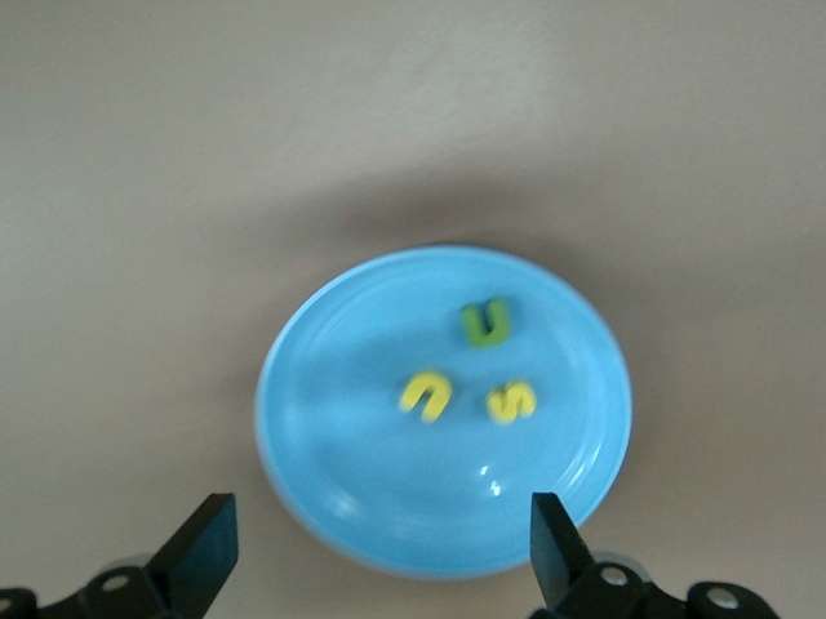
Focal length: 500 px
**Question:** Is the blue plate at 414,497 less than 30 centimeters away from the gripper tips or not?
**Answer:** Yes

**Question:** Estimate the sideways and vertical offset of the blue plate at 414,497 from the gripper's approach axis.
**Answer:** 0.9 centimeters right, then 5.8 centimeters down

